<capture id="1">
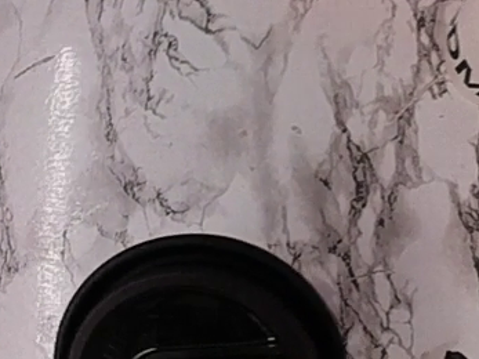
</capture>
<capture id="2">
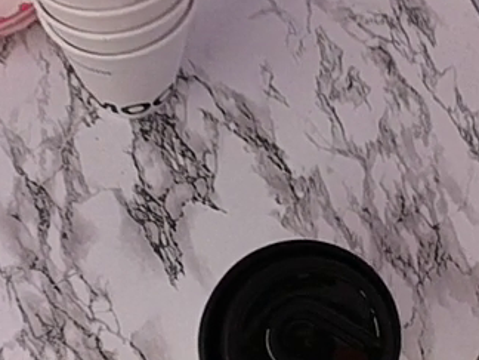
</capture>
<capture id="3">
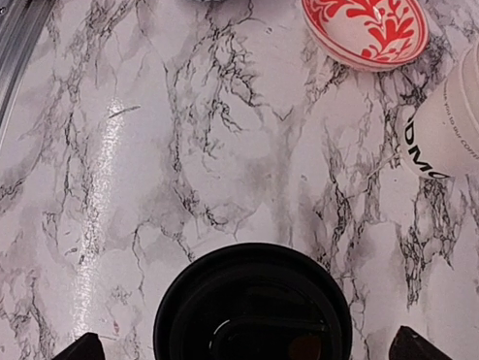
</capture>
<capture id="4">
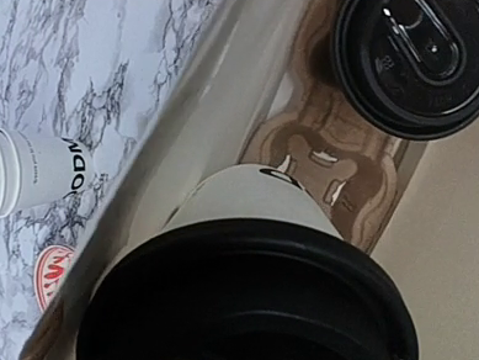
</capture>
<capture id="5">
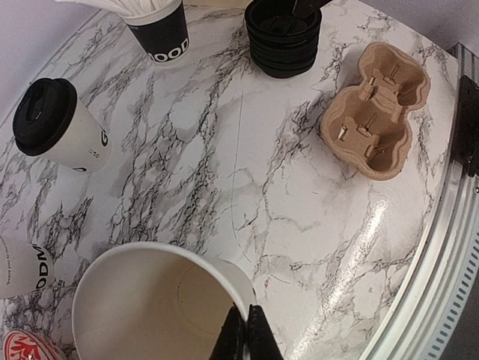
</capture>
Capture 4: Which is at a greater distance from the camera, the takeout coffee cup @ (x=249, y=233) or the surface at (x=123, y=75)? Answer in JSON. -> {"value": "surface at (x=123, y=75)"}
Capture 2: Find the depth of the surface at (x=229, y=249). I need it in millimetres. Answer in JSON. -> {"value_mm": 328}
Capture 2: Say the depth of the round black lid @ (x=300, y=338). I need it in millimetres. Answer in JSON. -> {"value_mm": 201}
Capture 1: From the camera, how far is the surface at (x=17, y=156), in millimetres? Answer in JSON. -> {"value_mm": 256}
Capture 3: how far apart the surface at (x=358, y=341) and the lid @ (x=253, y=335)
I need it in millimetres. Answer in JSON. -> {"value_mm": 158}
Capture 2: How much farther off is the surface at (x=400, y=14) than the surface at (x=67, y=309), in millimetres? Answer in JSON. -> {"value_mm": 91}
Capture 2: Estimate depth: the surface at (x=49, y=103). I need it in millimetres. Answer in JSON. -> {"value_mm": 341}
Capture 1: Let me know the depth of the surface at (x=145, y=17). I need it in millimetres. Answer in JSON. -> {"value_mm": 263}
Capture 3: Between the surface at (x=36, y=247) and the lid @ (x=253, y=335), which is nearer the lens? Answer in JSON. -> {"value": "lid @ (x=253, y=335)"}
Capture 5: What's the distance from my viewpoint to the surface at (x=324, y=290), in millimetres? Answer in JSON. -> {"value_mm": 249}
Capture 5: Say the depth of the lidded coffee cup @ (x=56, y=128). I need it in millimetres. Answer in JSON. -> {"value_mm": 189}
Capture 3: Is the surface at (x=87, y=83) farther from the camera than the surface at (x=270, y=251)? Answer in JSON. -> {"value": true}
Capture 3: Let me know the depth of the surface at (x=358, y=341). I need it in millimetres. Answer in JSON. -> {"value_mm": 236}
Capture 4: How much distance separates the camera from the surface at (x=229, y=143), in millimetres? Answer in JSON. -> {"value_mm": 329}
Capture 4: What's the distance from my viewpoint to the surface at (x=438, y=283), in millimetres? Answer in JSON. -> {"value_mm": 294}
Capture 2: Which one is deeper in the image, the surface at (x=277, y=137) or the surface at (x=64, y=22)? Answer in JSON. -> {"value": "surface at (x=277, y=137)"}
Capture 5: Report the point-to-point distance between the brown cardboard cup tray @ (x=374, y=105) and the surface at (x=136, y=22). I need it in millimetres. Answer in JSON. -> {"value_mm": 298}
